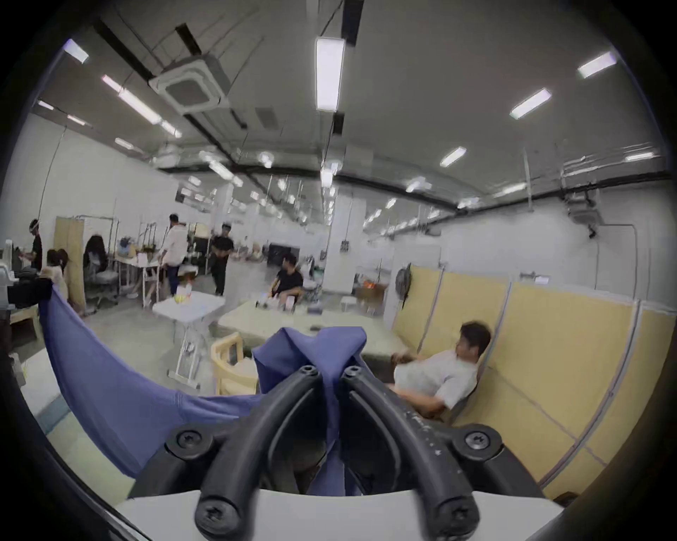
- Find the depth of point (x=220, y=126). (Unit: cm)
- ~478.0 centimeters
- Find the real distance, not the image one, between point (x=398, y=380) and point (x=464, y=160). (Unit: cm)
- ~711.8 centimeters
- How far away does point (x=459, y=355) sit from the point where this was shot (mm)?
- ~1062 millimeters
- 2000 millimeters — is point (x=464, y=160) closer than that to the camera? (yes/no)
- no
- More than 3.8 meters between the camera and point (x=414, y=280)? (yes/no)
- no
